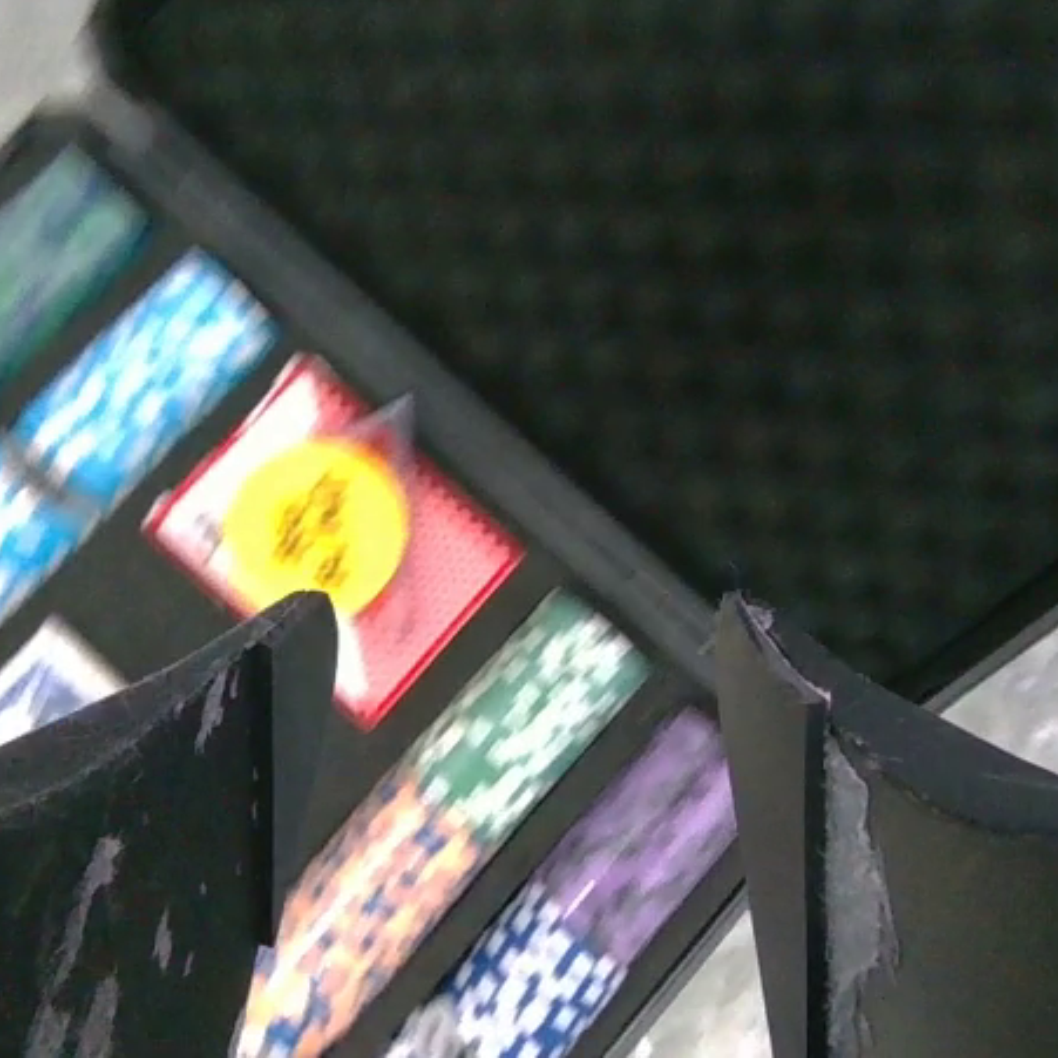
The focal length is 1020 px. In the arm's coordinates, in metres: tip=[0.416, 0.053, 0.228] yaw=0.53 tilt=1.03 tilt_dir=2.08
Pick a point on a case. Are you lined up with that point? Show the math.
Case: pixel (866, 254)
Going straight down, the gripper lands at: (529, 638)
Error right in the picture ≈ 0.090 m
Error up in the picture ≈ 0.102 m
Picture right, in the arm's axes = (cos(yaw), sin(yaw)) = (cos(0.53), sin(0.53)) = (0.863, 0.506)
Picture up, in the arm's axes = (-sin(yaw), cos(yaw)) = (-0.506, 0.863)
Move = error right × picture right + error up × picture up = 0.090 × (0.863, 0.506) + 0.102 × (-0.506, 0.863) = (0.026, 0.134) m
New position = tip + move = (0.416, 0.053) + (0.026, 0.134) = (0.442, 0.187) m
Distance to move = √(0.026² + 0.134²) = 0.136 m
Lined up (within 0.02 m)? 0.136 ≥ 0.02, so no
